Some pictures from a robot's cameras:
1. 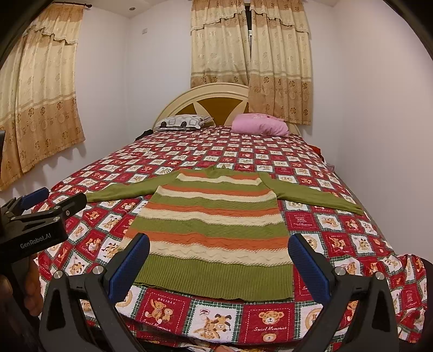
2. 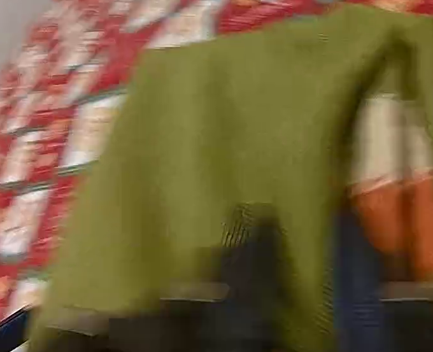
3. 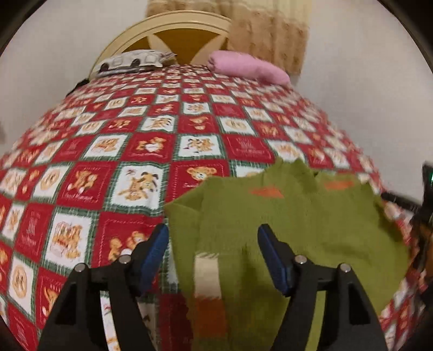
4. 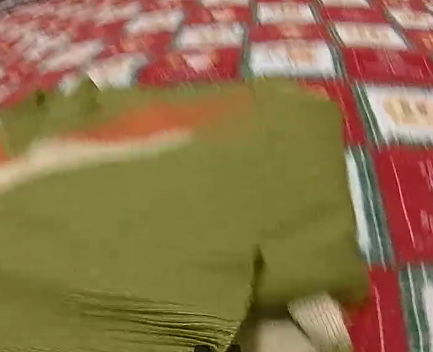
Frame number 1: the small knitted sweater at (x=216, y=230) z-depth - 397 millimeters
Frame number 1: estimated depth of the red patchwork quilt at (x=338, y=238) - 340 millimeters
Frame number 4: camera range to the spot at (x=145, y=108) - 287 millimeters
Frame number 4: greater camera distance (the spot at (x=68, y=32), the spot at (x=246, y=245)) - the spot at (x=68, y=32)
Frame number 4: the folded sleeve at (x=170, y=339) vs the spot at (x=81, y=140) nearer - the folded sleeve at (x=170, y=339)
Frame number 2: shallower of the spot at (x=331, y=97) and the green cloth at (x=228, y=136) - the spot at (x=331, y=97)
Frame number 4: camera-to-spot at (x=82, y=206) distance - 202 millimeters
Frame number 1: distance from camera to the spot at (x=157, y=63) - 1736 millimeters
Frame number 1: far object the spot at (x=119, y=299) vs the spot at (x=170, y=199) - the spot at (x=170, y=199)
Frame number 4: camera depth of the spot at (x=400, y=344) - 128 millimeters
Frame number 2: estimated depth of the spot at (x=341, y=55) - 195 millimeters
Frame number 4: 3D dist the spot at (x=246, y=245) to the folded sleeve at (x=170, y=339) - 52 millimeters
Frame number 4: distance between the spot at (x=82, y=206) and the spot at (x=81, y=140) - 75 millimeters
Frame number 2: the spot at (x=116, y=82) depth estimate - 396 millimeters
